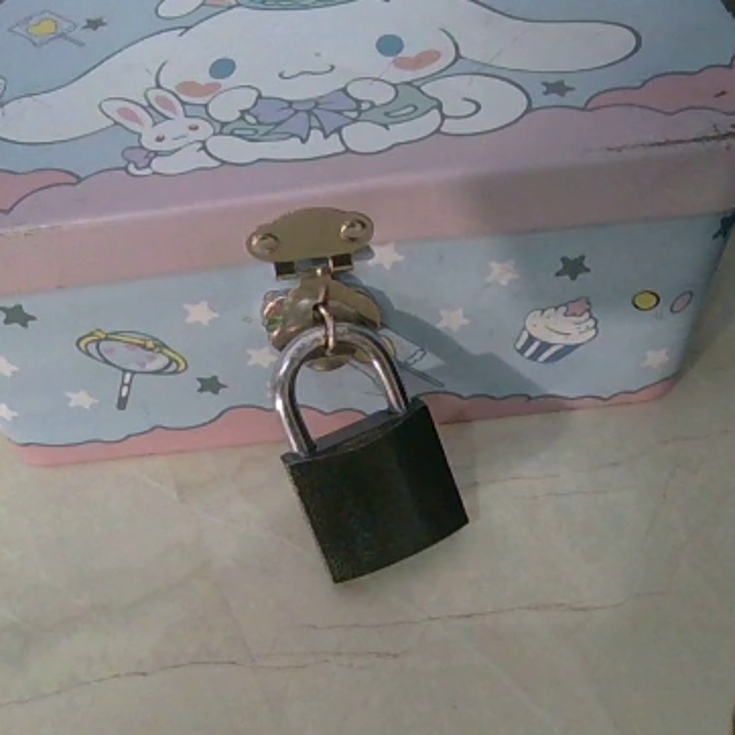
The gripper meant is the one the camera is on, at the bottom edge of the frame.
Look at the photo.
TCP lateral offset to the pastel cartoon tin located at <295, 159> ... 0.3 inches left
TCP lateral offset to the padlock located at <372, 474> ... 0.3 inches right
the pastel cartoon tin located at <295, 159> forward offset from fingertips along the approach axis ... 3.1 inches
